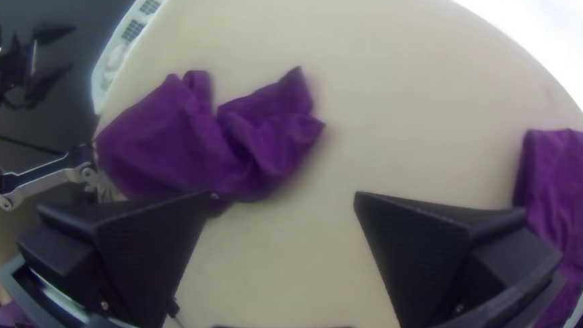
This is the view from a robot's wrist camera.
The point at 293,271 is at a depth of 28.5 cm.
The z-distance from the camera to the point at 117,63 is 67.8 cm.
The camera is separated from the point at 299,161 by 29.1 cm.
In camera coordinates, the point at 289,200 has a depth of 29.7 cm.
